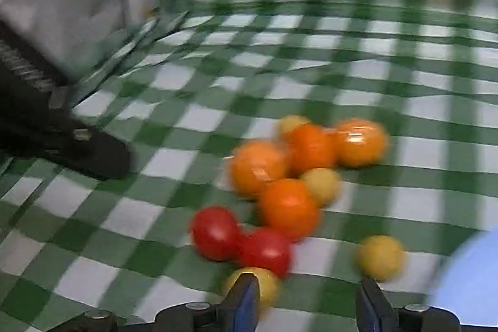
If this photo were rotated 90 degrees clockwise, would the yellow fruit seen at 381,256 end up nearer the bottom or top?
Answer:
bottom
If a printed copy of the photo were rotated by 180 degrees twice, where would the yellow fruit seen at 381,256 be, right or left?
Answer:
right
